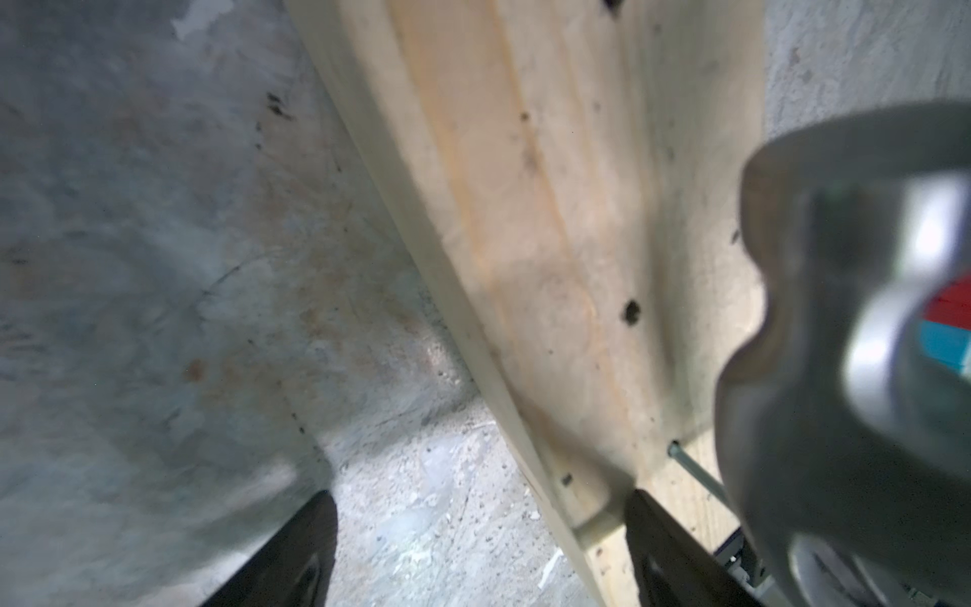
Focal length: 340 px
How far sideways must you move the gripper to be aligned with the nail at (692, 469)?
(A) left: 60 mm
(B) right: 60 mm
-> (B)
